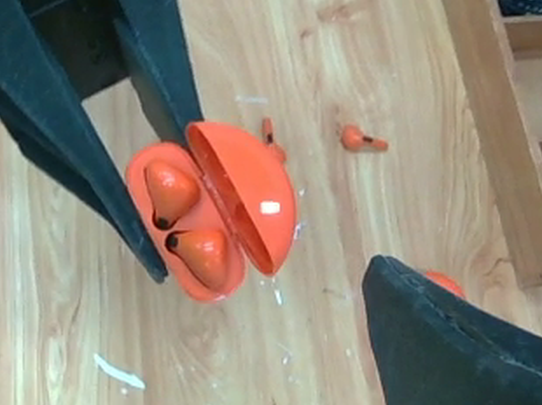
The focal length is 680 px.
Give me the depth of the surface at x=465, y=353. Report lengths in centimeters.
10.0
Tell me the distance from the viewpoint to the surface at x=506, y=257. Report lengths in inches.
18.6
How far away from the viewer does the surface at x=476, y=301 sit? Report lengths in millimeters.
459
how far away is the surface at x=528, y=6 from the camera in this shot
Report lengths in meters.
0.477
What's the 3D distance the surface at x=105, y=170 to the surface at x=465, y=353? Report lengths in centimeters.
12.6
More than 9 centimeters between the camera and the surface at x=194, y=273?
yep
